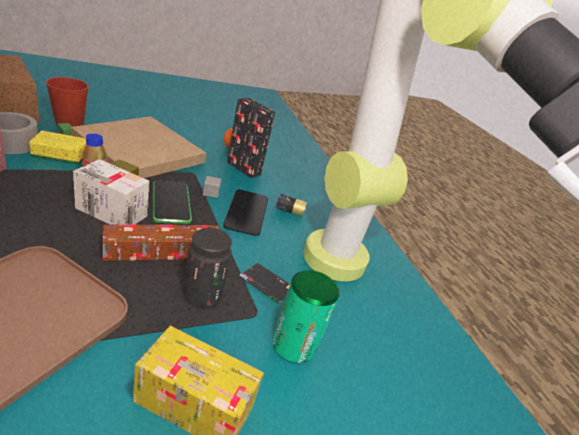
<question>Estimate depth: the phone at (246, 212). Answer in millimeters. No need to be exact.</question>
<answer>856</answer>
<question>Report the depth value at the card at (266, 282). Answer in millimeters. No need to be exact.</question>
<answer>702</answer>
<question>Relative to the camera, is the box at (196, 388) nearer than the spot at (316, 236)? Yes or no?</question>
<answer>Yes</answer>
